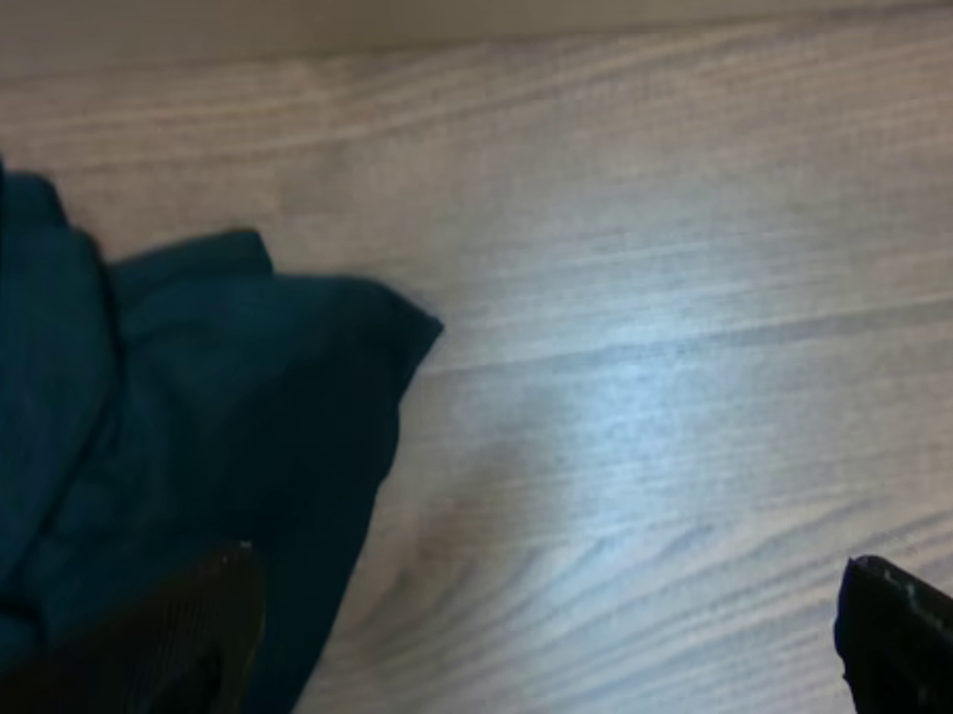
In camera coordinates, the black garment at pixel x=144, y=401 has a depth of 30 centimetres.
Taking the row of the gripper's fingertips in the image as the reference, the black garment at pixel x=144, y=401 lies above it.
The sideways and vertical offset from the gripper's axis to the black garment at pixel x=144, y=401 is 18 centimetres left and 8 centimetres down.
